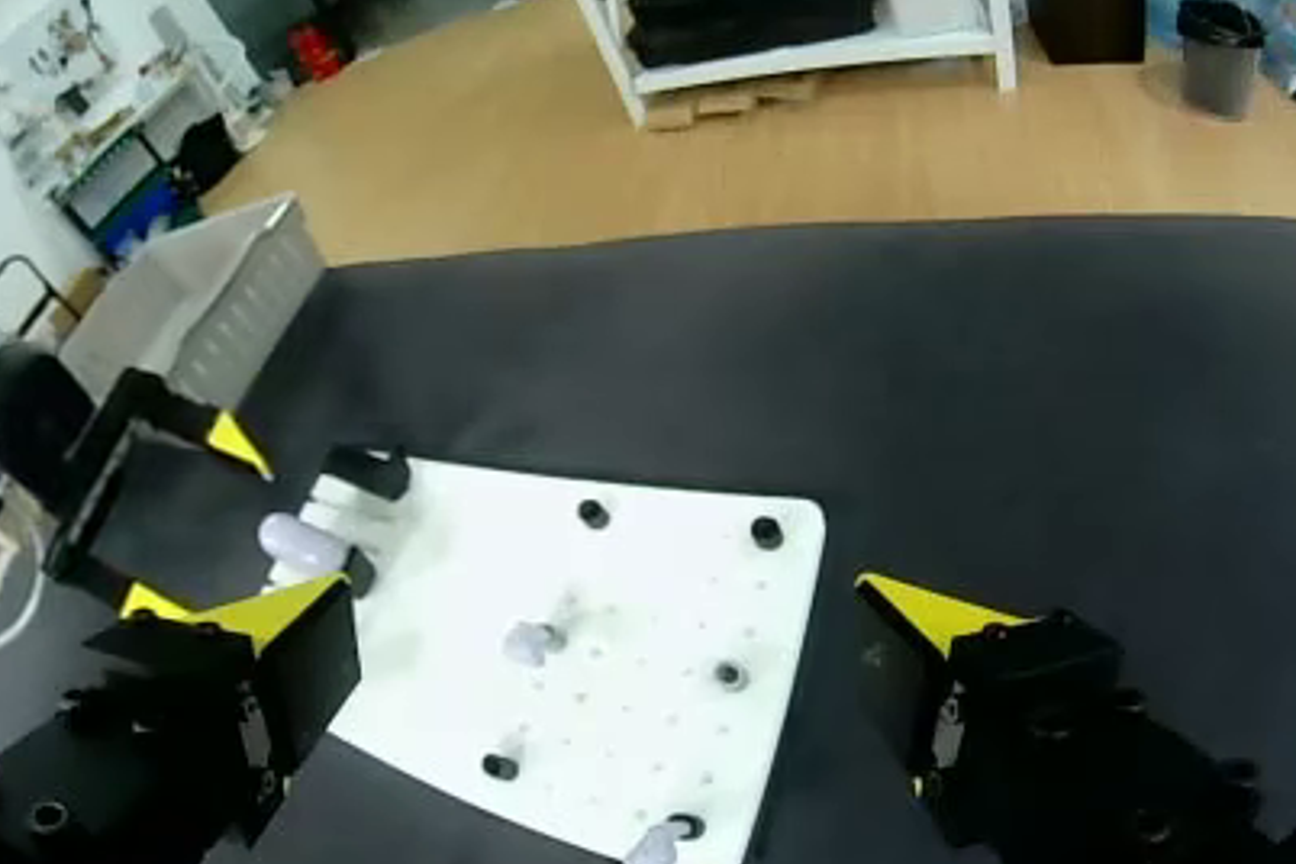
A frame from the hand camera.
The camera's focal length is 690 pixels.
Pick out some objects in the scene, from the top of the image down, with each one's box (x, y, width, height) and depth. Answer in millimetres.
1. white metal shelf: [635, 26, 364, 71]; 1676 mm
2. black bag: [171, 116, 68, 84]; 3592 mm
3. white storage box: [61, 197, 265, 212]; 546 mm

